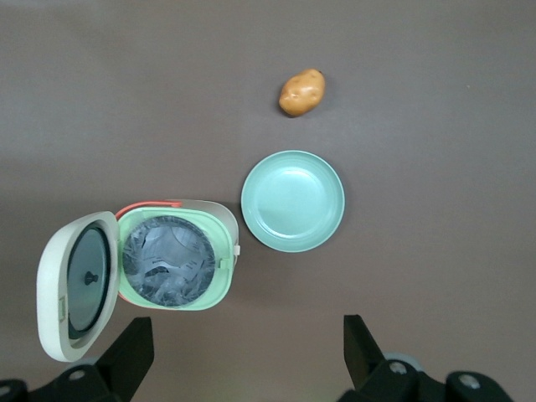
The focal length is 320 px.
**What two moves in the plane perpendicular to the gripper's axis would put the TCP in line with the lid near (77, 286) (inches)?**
Left by 8.2 inches, down by 2.6 inches

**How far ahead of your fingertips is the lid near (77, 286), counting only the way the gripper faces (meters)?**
~0.195 meters

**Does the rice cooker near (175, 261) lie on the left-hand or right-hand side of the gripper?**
Left

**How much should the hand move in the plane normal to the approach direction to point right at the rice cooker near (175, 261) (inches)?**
Left by 5.3 inches, down by 3.0 inches

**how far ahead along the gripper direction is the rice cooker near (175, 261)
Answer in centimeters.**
~31.1 centimeters

